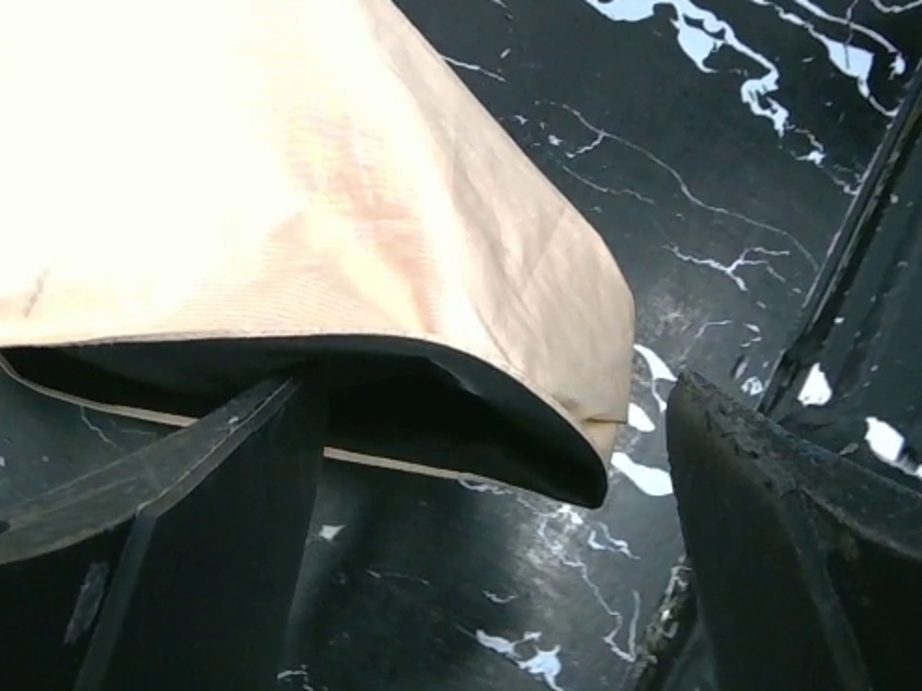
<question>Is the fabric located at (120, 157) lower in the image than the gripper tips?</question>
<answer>No.</answer>
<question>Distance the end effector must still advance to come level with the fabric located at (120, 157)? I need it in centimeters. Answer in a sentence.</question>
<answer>The gripper's remaining advance to be level with the fabric located at (120, 157) is 3.3 cm.</answer>
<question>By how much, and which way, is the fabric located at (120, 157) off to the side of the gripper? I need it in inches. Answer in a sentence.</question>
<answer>For the fingers to line up with the fabric located at (120, 157), the hand should shift 2.7 in to the left.</answer>
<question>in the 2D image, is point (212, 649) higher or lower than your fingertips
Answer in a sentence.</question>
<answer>In the 2D image, point (212, 649) appears lower than the fingertips.</answer>
